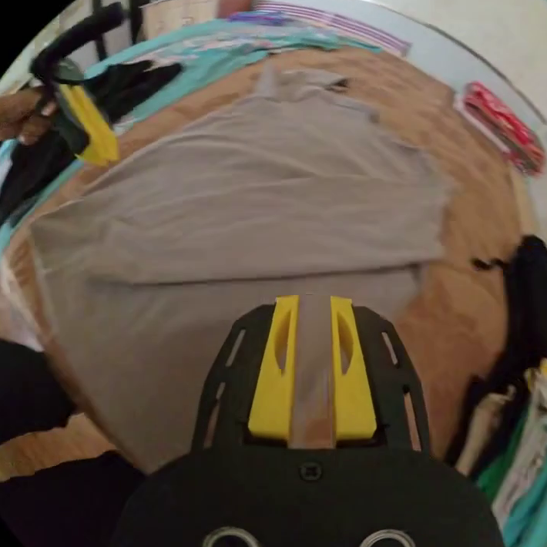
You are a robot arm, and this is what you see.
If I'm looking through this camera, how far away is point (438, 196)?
Roughly 14.9 inches.
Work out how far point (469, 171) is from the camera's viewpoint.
Roughly 17.7 inches.
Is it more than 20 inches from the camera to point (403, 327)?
Nope.
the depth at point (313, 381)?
Roughly 9.2 inches.
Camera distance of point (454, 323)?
Roughly 10.5 inches.
